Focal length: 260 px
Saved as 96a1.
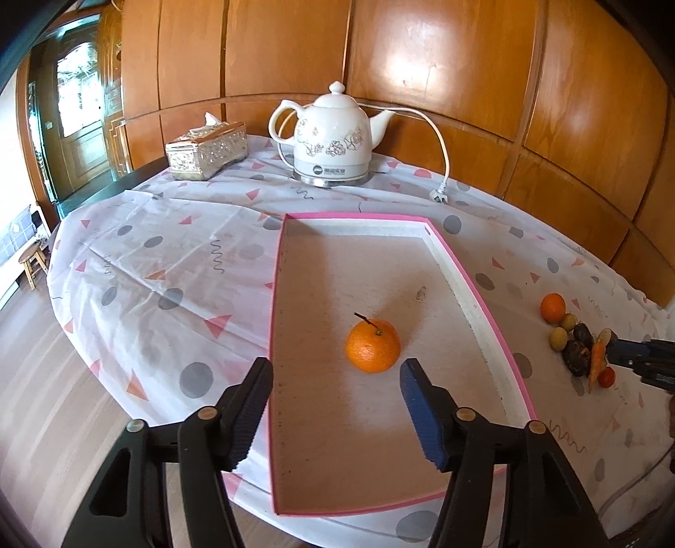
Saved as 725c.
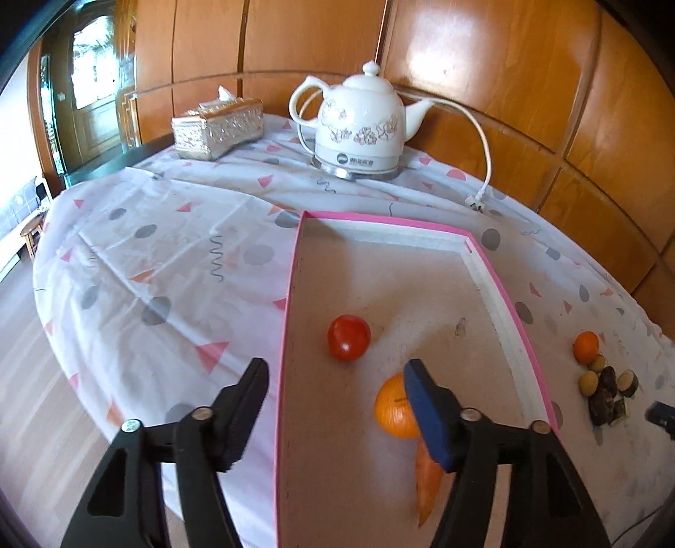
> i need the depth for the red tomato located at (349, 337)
163 millimeters.
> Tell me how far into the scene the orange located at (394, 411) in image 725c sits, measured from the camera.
127 millimeters.
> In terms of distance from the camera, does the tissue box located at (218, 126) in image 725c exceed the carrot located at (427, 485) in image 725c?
Yes.
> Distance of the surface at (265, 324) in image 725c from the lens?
188 millimeters.
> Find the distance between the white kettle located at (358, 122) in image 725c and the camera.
311 millimeters.
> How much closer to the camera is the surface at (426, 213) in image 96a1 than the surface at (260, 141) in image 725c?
100 millimeters.
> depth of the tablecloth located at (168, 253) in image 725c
228 millimeters.
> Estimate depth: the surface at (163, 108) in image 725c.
644 millimeters.
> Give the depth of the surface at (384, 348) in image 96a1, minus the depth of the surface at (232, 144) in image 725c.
-248 millimeters.
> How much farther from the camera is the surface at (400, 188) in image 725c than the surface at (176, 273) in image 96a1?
88 millimeters.
